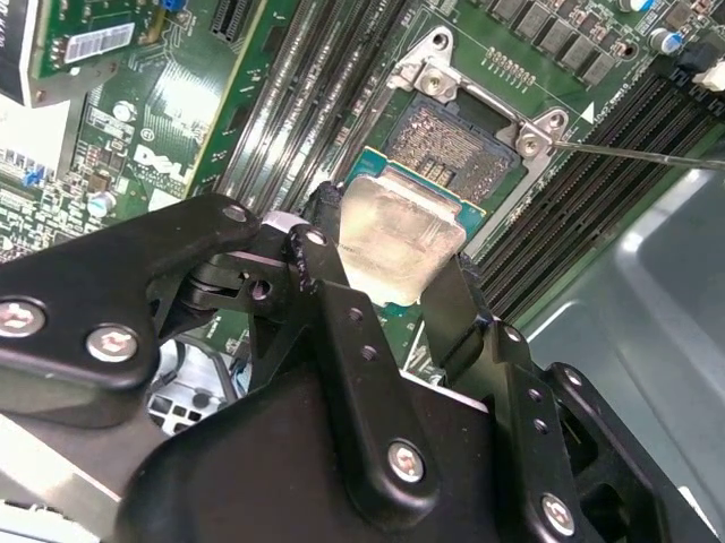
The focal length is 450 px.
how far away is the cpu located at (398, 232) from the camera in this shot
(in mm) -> about 145 mm
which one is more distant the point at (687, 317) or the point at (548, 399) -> the point at (687, 317)
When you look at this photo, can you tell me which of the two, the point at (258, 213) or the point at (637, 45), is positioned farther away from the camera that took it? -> the point at (258, 213)
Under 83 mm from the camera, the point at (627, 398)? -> nope
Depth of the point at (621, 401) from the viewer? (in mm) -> about 172 mm
